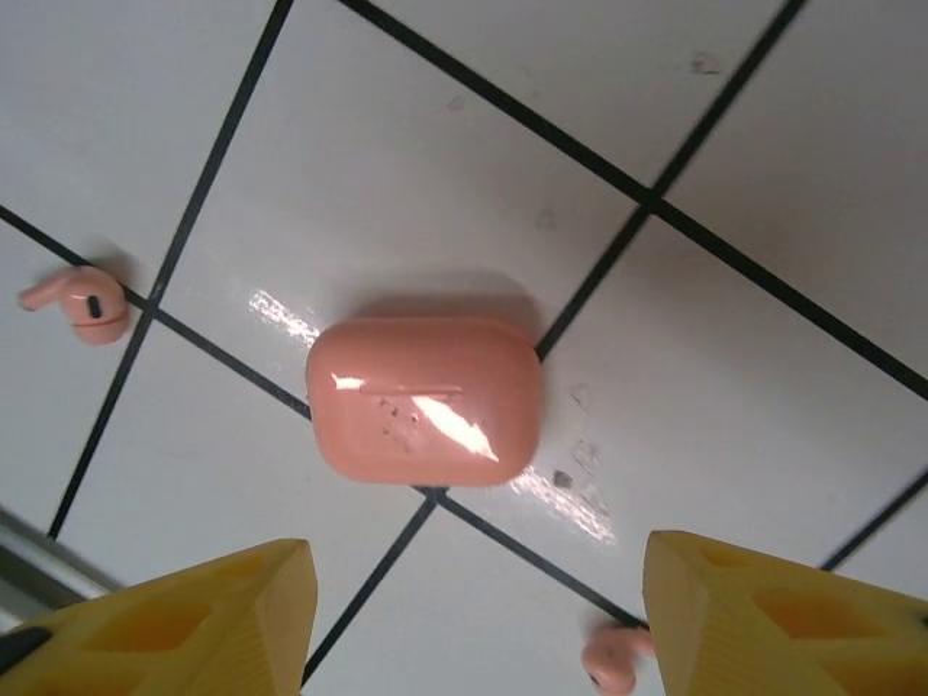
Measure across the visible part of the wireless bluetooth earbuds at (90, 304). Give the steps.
Actual span ~ 2.5 cm
Edges: (46, 279), (128, 326)
Span in the image = sqrt((128 - 46)**2 + (326 - 279)**2) = 95 px
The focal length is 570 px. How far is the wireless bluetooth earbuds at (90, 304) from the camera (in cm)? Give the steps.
Depth = focal length * actual span / span in the image = 570 * 2.5 / 95 = 15.0 cm
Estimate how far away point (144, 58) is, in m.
0.14
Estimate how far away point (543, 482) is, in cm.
16.2
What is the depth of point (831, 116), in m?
0.13
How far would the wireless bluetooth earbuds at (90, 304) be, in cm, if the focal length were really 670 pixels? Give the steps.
Depth = focal length * actual span / span in the image = 670 * 2.5 / 95 = 17.6 cm
